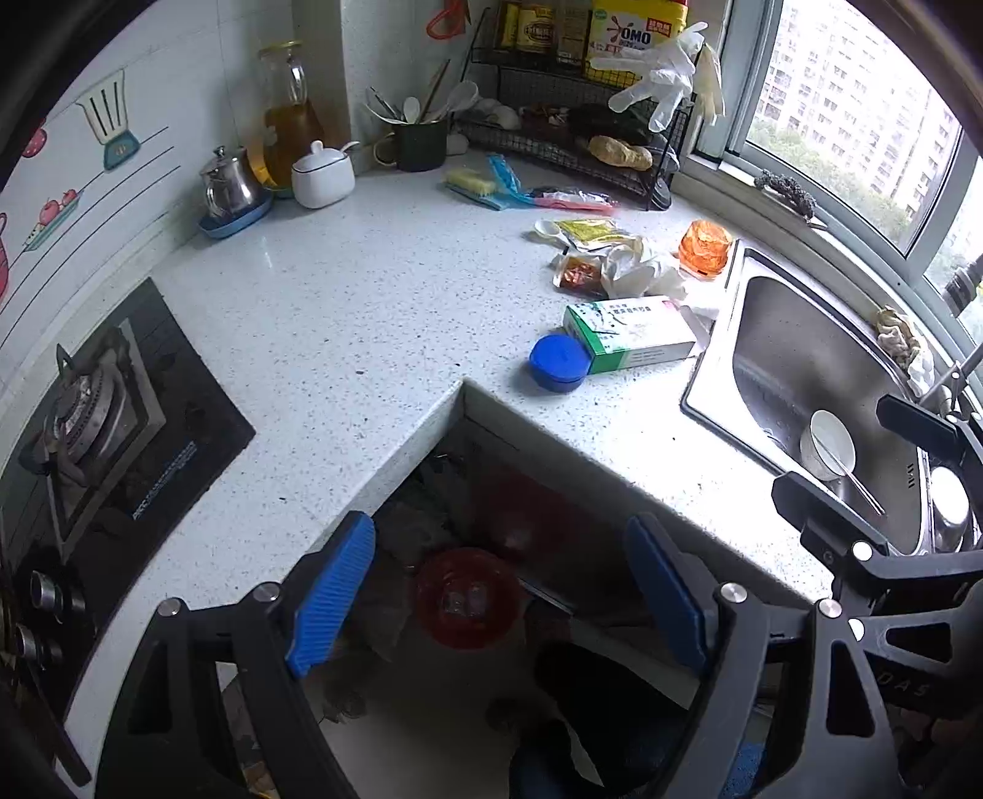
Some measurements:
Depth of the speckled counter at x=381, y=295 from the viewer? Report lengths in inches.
13.0 inches.
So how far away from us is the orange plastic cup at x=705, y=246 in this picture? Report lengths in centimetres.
35.2 centimetres.
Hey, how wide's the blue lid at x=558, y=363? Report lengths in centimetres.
4.5 centimetres.
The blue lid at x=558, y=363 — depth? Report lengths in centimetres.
27.1 centimetres.
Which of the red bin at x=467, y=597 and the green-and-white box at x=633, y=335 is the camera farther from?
The red bin.
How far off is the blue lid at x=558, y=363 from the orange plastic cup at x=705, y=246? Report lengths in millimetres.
260 millimetres.
